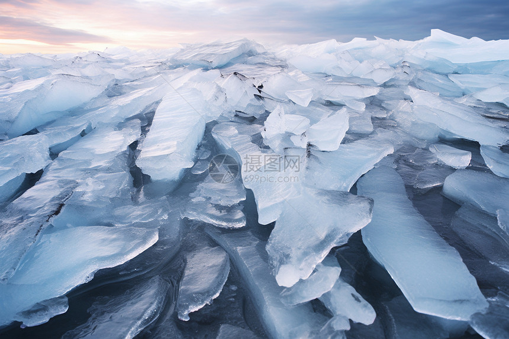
the jagged ice shard at (416, 251) distance from lens = 5.1 ft
